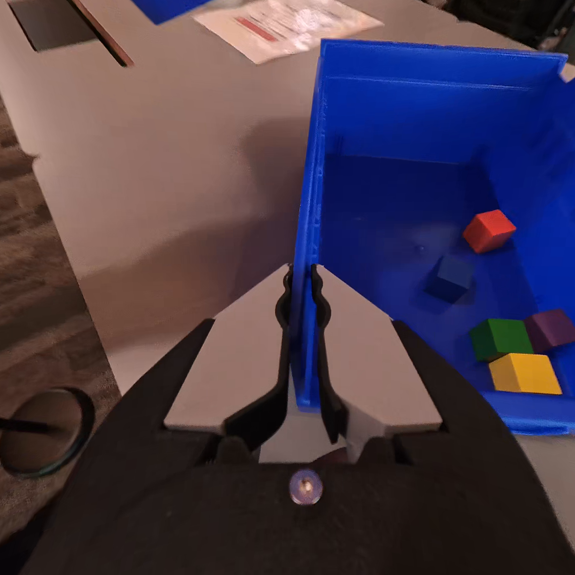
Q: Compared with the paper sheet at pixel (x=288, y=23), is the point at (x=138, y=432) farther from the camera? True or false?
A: False.
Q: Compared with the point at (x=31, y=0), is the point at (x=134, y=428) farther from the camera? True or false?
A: False.
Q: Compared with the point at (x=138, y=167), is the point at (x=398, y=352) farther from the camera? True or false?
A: False.
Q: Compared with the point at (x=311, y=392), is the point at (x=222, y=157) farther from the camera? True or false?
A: True.
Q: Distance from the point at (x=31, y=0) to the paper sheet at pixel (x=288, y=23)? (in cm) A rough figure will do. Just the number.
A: 49
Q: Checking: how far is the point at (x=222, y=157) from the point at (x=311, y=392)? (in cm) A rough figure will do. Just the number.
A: 29
